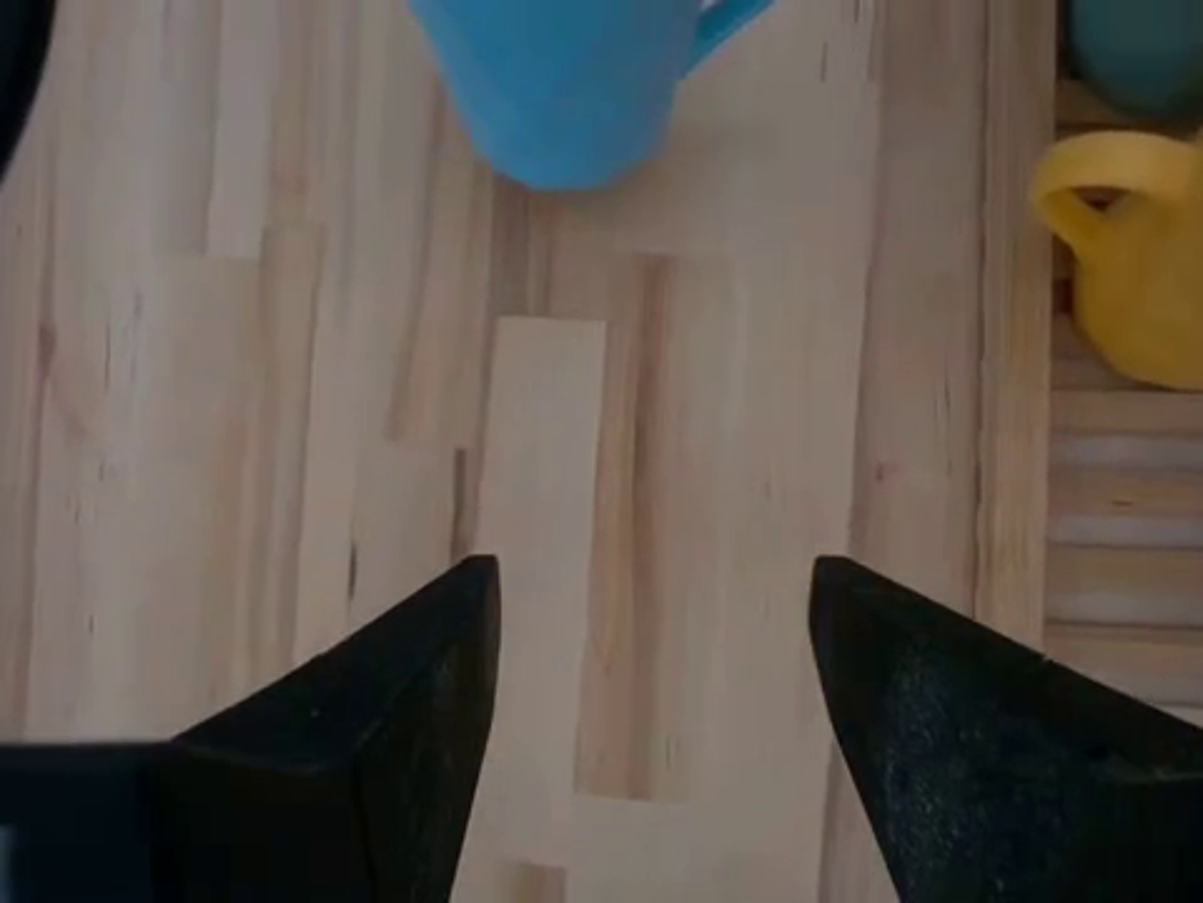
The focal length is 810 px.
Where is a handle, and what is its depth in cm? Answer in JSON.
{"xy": [1129, 161], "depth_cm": 19.9}
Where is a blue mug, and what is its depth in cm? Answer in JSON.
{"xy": [567, 71], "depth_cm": 20.3}
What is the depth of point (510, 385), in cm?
30.4
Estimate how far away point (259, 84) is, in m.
0.315
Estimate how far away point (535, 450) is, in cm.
30.3
